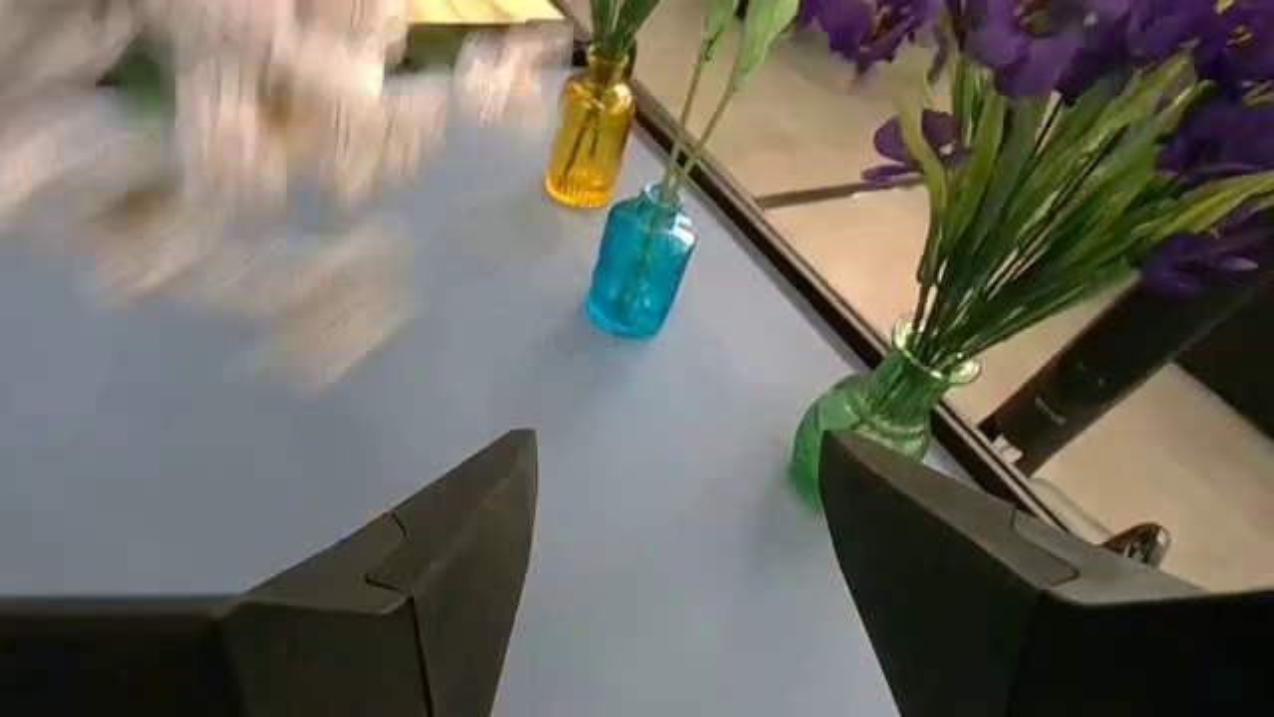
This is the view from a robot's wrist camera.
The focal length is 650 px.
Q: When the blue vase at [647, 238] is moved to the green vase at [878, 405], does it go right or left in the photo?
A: right
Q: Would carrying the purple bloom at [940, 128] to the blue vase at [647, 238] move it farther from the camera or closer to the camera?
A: farther
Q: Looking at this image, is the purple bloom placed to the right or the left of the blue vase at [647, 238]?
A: right
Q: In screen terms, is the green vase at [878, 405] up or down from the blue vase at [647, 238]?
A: down
